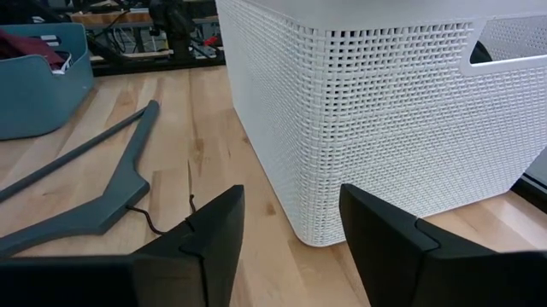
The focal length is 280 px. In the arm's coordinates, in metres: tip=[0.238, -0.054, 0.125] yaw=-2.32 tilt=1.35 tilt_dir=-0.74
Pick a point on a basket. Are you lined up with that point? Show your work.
Basket: pixel (385, 101)
Going straight down, the gripper lands: below the picture
Gap right in the picture ≈ 0.060 m
Gap up in the picture ≈ 0.081 m
Picture right, in the arm's axes = (cos(yaw), sin(yaw)) = (cos(-2.32), sin(-2.32)) = (-0.681, -0.732)
Picture up, in the arm's axes = (-sin(yaw), cos(yaw)) = (0.732, -0.681)
Move = gap right * picture right + gap up * picture up = 0.060 * (-0.681, -0.732) + 0.081 * (0.732, -0.681) = (0.018, -0.099) m
Target = tip + move = (0.238, -0.054) + (0.018, -0.099) = (0.256, -0.153) m
Distance to move = sqrt(0.018^2 + (-0.099)^2) = 0.101 m
Lined up (within 0.02 m)? 0.101 >= 0.02, so no
